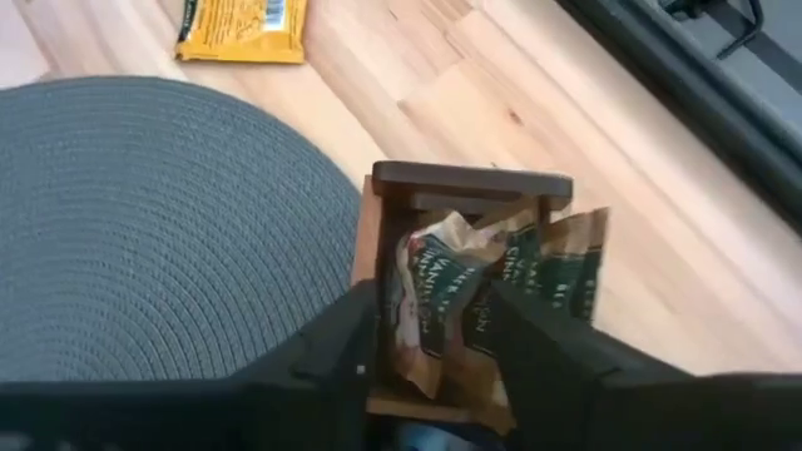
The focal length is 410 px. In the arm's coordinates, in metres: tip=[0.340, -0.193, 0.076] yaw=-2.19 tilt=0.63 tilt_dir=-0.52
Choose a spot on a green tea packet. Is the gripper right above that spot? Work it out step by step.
Green tea packet: pixel (430, 298)
Where the gripper would land: (435, 303)
Offset right in the image: about -0.001 m
Offset up in the image: about 0.002 m
Image right, in the arm's axes = (cos(yaw), sin(yaw)) = (cos(-2.19), sin(-2.19)) = (-0.580, -0.814)
Image up, in the arm's axes = (-sin(yaw), cos(yaw)) = (0.814, -0.580)
Move = offset right * image right + offset up * image up = -0.001 * (-0.580, -0.814) + 0.002 * (0.814, -0.580) = (0.002, 0.000) m
Target = tip + move = (0.340, -0.193) + (0.002, 0.000) = (0.342, -0.193) m
Distance to move = sqrt(0.002^2 + 0.000^2) = 0.002 m
Lined up (within 0.02 m)? 0.002 < 0.02, so yes
